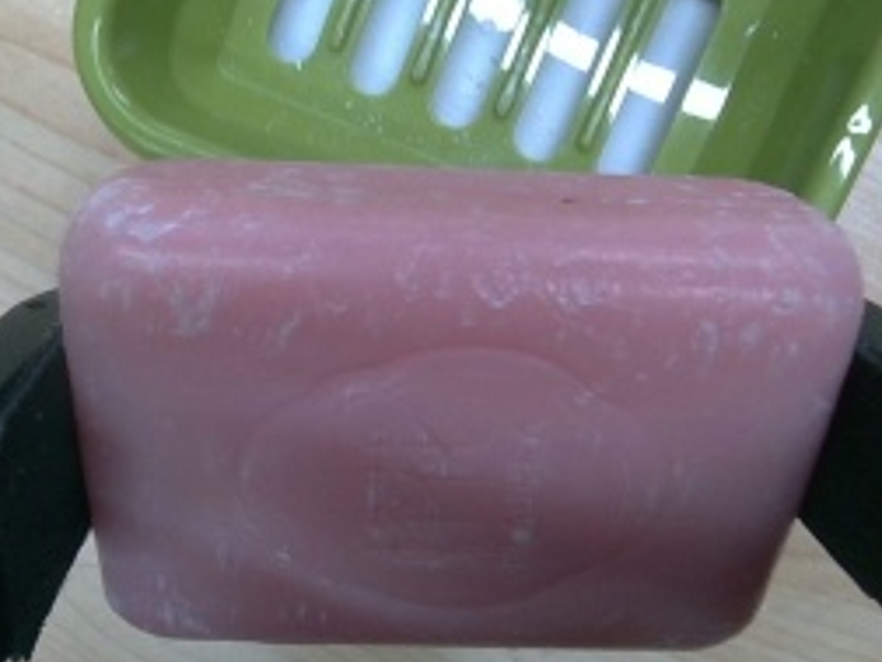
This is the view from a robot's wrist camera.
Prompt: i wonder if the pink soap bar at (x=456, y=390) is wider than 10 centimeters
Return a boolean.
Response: false

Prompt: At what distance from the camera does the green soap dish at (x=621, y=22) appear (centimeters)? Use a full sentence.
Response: Looking through the camera, the green soap dish at (x=621, y=22) is about 13.8 centimeters away.

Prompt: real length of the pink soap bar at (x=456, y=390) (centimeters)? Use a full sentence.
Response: The physical length of the pink soap bar at (x=456, y=390) comes to roughly 7.2 centimeters.

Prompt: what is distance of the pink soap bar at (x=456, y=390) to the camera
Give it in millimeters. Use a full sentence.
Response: In camera coordinates, the pink soap bar at (x=456, y=390) has a depth of 68 millimeters.

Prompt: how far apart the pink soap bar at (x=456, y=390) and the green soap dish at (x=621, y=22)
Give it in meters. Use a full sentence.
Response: The distance of the pink soap bar at (x=456, y=390) from the green soap dish at (x=621, y=22) is about 0.098 meters.

